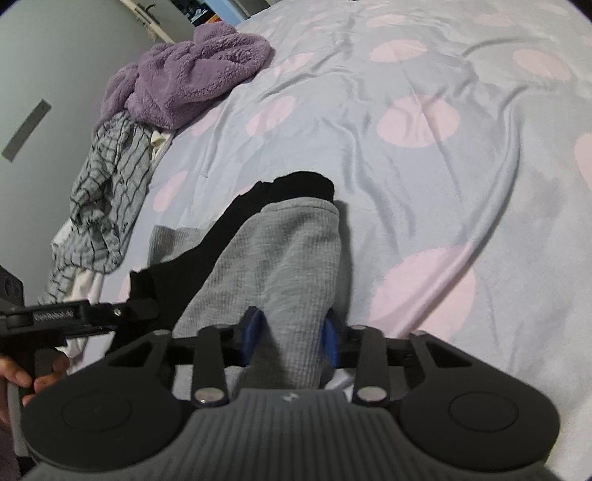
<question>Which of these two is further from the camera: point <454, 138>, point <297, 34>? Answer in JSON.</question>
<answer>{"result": "point <297, 34>"}</answer>
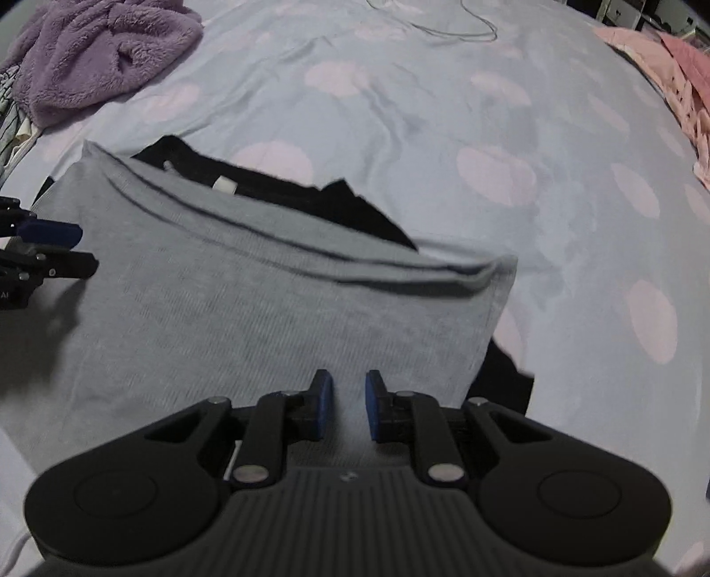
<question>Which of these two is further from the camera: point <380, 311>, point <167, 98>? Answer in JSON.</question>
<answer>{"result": "point <167, 98>"}</answer>
